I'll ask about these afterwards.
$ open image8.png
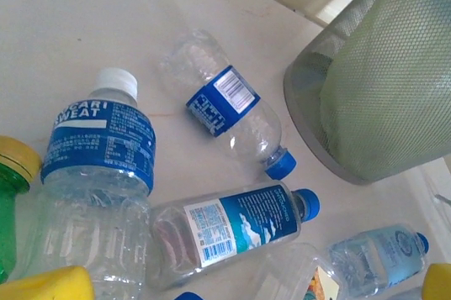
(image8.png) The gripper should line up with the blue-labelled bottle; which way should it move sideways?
Left.

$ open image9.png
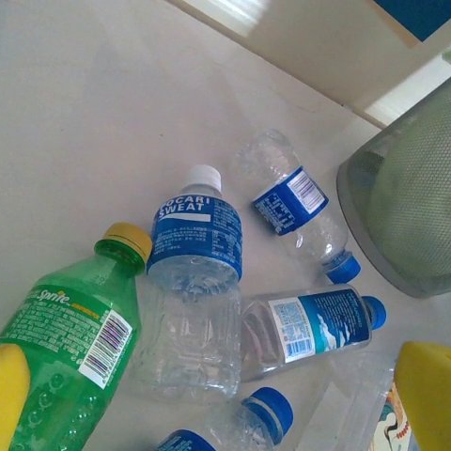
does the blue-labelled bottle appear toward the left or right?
Right.

